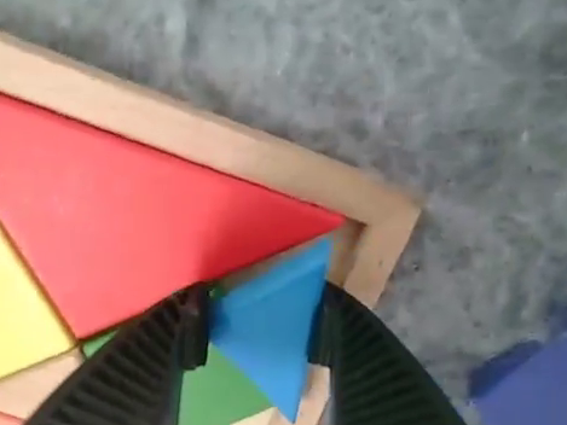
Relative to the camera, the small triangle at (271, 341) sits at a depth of 12.1 cm.
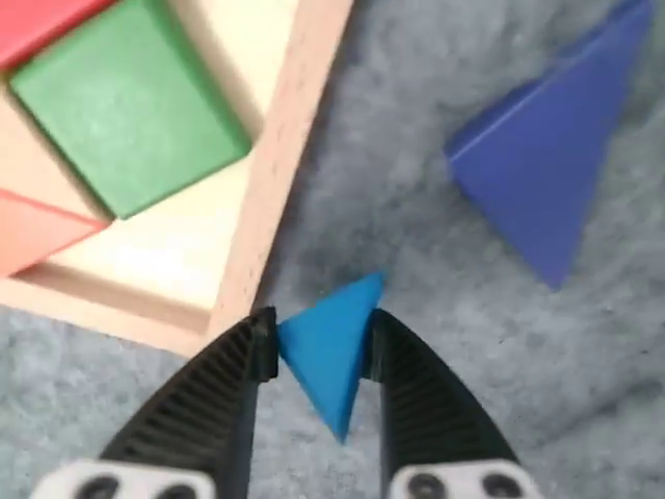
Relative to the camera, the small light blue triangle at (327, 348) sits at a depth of 11.5 cm.
